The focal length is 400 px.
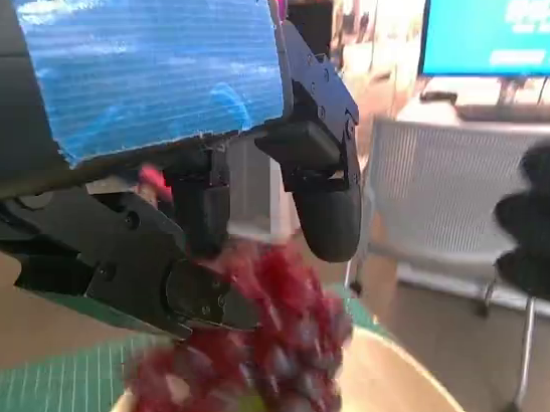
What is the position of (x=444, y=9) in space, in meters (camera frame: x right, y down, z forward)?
(0.446, -0.516, 1.014)

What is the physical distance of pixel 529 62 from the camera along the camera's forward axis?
103.2 centimetres

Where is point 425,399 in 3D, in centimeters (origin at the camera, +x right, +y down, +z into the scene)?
(10.8, 13.9, 27.9)

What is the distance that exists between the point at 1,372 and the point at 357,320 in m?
0.348

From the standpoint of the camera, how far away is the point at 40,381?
14.03 inches

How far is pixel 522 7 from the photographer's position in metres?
0.971

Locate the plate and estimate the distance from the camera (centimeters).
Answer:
(407, 403), 28.7 centimeters

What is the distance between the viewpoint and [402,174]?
3.338 ft

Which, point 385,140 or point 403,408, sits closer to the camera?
point 403,408

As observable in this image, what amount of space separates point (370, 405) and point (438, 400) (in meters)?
0.056

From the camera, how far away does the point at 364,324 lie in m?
0.422

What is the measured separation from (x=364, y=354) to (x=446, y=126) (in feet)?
2.504

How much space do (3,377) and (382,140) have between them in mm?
863

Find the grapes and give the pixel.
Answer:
[257, 364]

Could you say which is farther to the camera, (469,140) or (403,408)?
(469,140)

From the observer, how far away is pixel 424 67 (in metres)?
1.099

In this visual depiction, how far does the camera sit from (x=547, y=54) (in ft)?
3.318

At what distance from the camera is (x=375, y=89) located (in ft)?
8.201
